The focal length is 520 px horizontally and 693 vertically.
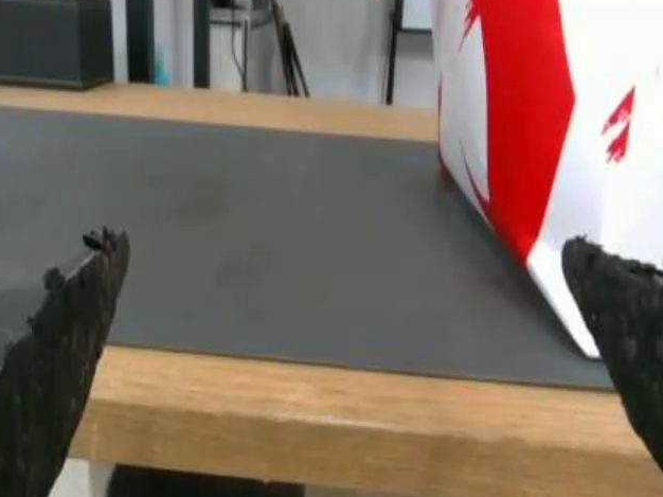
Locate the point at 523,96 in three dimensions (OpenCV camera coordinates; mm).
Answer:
(94, -56, 258)

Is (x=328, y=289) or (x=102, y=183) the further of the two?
(x=102, y=183)

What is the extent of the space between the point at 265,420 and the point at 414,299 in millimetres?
109

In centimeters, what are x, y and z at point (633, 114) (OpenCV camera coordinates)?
(12.3, -4.1, 21.7)

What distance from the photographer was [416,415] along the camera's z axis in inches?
7.74

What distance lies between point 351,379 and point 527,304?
4.65 inches

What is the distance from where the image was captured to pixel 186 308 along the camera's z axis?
0.24m

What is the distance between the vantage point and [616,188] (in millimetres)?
221

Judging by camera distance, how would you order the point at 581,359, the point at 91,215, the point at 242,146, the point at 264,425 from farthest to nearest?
the point at 242,146 → the point at 91,215 → the point at 581,359 → the point at 264,425

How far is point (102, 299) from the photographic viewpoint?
0.11 meters

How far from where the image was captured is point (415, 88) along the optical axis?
2.97 metres

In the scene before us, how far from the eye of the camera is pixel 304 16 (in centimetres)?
286.0

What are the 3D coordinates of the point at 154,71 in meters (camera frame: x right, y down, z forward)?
(-0.343, -0.256, 0.974)

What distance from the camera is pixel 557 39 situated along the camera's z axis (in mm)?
237

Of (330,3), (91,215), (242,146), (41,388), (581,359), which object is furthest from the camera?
(330,3)

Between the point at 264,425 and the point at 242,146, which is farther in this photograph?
the point at 242,146

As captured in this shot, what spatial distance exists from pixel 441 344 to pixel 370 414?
5.8 centimetres

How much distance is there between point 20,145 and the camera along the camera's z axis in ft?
1.48

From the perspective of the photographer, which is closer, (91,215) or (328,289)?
(328,289)

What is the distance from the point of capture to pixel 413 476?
194mm

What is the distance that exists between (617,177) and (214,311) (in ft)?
0.60

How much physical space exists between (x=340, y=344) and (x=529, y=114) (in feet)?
0.41

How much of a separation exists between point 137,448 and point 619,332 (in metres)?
0.16
